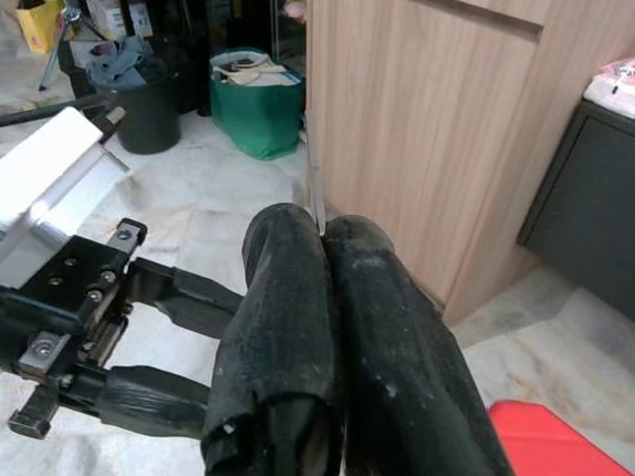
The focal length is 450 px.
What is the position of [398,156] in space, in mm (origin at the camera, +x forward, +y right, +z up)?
(963, 175, 176)

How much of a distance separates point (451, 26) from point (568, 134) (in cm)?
30.1

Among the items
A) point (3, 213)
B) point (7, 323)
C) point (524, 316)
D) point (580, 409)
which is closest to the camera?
point (3, 213)

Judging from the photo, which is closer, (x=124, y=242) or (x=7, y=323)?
(x=7, y=323)

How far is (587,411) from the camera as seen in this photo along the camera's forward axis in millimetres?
964

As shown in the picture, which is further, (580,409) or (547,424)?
(580,409)

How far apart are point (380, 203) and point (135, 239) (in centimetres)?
93.3

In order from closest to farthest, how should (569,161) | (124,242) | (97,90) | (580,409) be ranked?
(124,242), (569,161), (580,409), (97,90)

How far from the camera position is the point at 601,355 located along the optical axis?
3.486ft

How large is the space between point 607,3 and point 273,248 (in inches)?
32.48

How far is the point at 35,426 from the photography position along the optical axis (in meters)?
0.16

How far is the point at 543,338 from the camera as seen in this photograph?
109.2 centimetres

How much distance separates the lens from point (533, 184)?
89.4 cm

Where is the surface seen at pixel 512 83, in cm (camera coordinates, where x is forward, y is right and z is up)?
(67.1, 29.6, 23.4)

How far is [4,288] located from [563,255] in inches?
38.79

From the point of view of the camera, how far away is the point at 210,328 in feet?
0.69

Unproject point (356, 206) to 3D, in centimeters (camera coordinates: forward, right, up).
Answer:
(118.7, 10.4, 8.4)

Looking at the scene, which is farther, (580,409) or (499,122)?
(580,409)

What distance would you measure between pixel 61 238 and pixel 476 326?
1.10 metres

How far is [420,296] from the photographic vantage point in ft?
0.24

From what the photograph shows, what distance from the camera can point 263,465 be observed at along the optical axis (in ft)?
0.20

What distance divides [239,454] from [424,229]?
0.96 meters

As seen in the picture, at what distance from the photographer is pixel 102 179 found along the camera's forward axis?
0.479 ft
